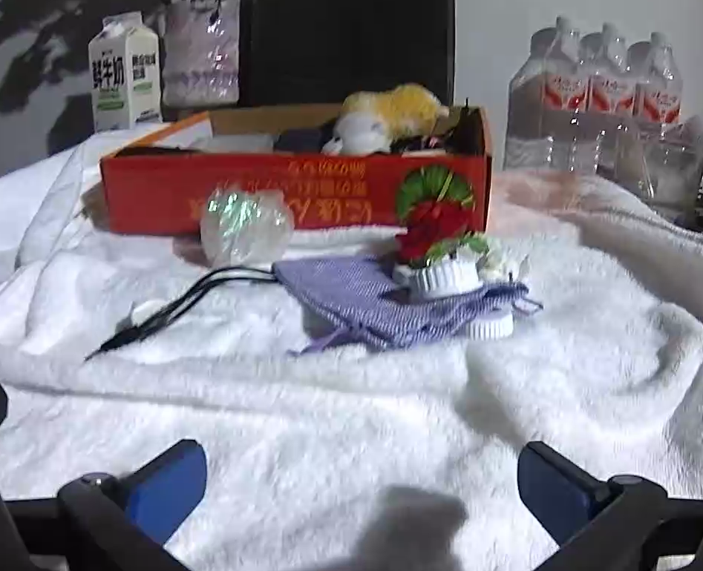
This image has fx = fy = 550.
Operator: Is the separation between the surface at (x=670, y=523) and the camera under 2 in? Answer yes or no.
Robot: No.
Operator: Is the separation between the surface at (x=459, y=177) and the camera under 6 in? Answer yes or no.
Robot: No.
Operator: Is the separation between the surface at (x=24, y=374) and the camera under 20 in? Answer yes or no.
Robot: Yes.
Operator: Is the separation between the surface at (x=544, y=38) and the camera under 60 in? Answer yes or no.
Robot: Yes.
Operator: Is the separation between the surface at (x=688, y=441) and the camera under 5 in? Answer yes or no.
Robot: No.
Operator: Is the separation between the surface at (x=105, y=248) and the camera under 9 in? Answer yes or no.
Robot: No.
